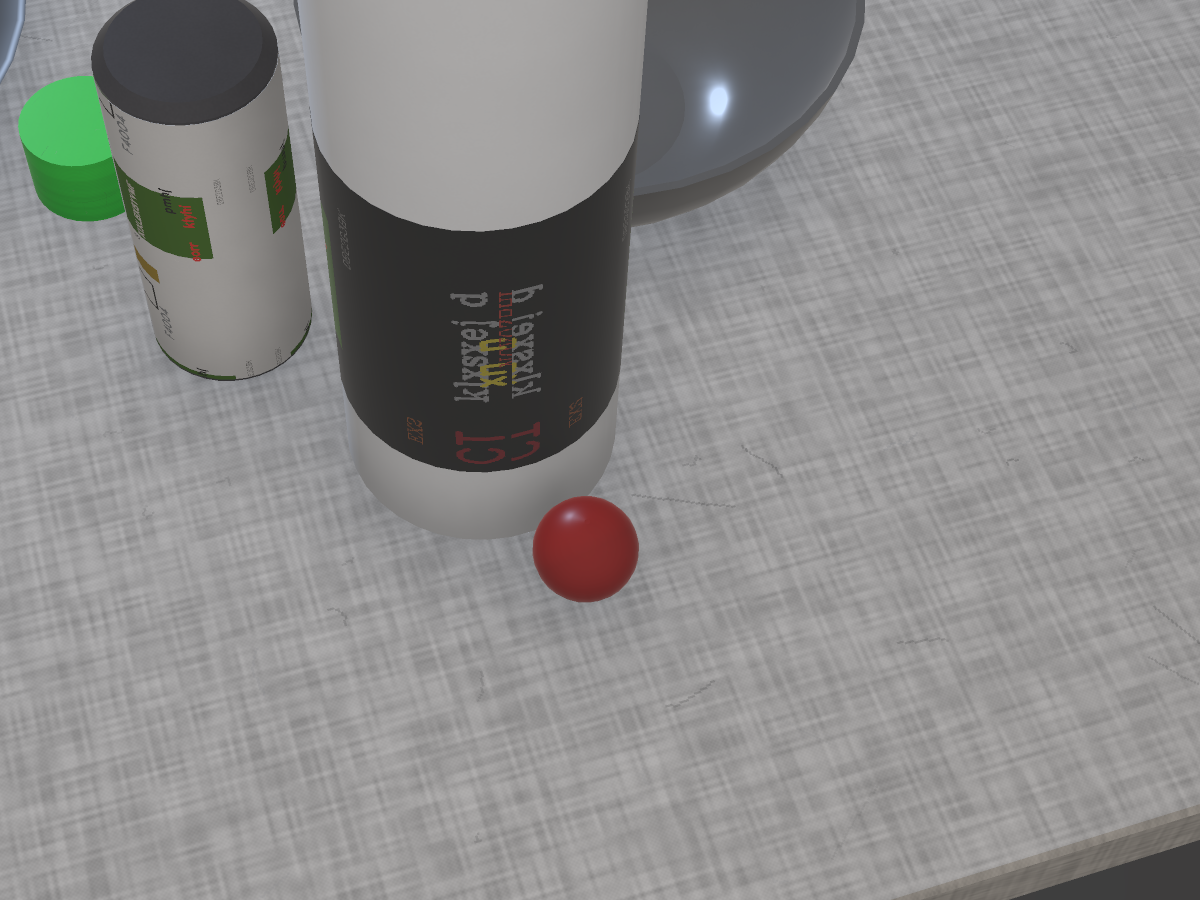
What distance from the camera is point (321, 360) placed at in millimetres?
712

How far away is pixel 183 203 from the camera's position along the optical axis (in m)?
0.625

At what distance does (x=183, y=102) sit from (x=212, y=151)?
0.019 m

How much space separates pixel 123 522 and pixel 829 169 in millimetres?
279

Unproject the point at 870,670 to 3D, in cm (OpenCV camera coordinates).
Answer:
(8.3, 6.8, 65.6)

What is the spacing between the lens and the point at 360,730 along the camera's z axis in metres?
0.639

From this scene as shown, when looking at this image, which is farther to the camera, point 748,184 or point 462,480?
point 748,184

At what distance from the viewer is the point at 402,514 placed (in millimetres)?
677

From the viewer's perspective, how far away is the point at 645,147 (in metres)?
0.763

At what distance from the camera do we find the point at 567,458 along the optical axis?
0.655 meters

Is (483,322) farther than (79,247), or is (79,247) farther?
(79,247)

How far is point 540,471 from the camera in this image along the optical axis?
651 millimetres

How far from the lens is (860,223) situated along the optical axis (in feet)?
2.468

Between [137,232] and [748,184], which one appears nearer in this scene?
[137,232]

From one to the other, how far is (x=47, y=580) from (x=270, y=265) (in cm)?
12.0

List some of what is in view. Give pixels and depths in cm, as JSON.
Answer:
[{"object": "can", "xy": [207, 181], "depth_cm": 61.8}, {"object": "cylinder", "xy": [70, 151], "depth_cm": 71.9}]

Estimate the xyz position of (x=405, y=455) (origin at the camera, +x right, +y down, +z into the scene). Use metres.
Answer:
(-0.059, 0.002, 0.646)

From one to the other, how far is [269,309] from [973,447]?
23.4cm
